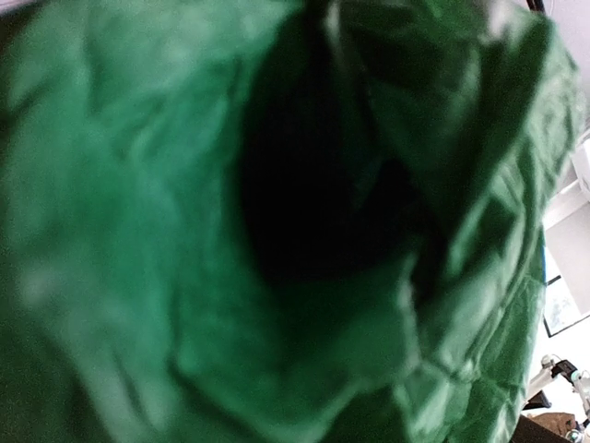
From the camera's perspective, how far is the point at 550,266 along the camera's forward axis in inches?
131.18

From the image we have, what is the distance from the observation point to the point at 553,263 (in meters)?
3.319
